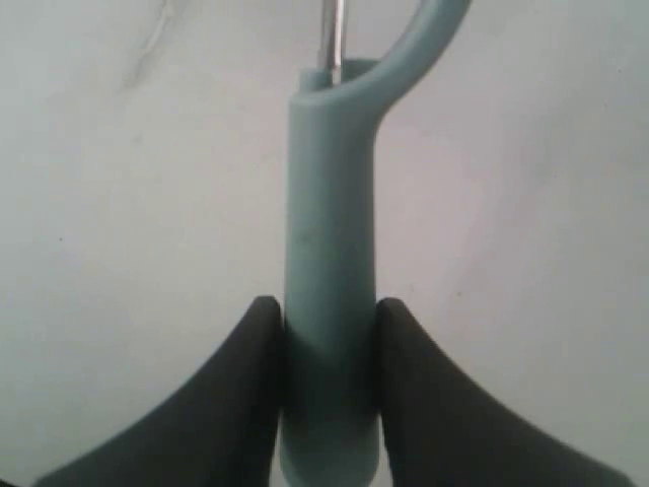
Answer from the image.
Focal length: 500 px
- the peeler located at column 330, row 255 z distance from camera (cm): 10.4
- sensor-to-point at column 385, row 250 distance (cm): 25.5
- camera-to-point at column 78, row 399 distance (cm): 25.2
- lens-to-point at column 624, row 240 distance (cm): 26.3
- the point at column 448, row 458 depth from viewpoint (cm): 6.2
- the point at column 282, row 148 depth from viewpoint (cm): 24.7
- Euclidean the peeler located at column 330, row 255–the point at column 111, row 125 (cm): 18.0
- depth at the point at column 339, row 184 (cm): 10.2
